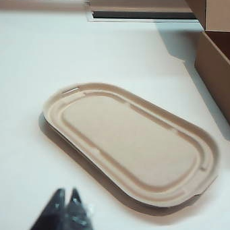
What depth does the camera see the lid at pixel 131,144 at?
0.324 metres
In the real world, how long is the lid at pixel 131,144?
0.196 metres
